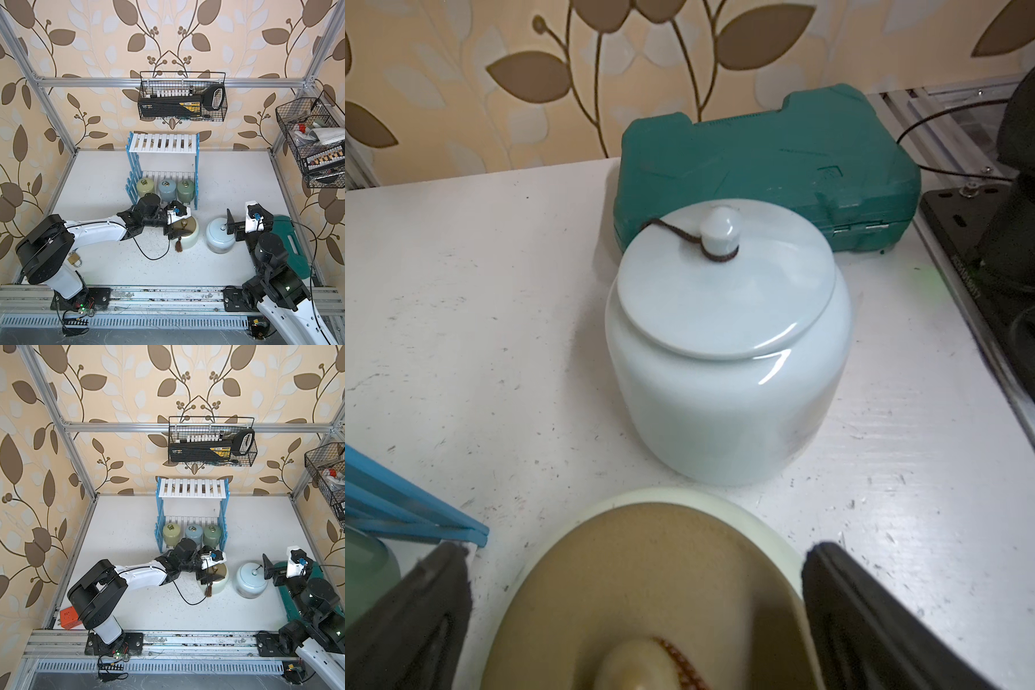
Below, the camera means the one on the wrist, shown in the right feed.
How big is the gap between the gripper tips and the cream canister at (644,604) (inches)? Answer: ~0.8 inches.
